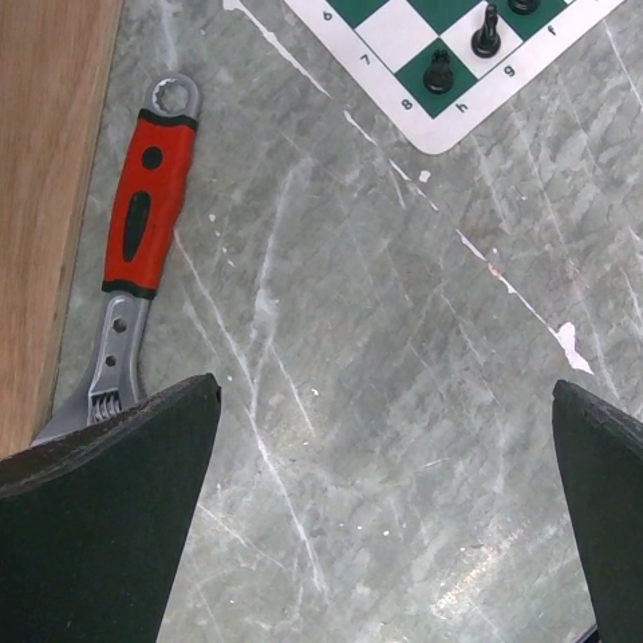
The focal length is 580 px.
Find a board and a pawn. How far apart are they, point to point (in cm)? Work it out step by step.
Board: pixel (382, 36), depth ≈ 35.1 cm
Pawn: pixel (438, 74), depth ≈ 34.4 cm
Difference in the image plane ≈ 4.3 cm
Depth difference = 35.1 − 34.4 = 0.7 cm
Straight-line distance = √(difference in the image plane² + depth difference²) = √(4.3² + 0.7²) = 4.4 cm
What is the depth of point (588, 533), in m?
0.120
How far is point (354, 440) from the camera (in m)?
0.334
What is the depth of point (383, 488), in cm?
33.2
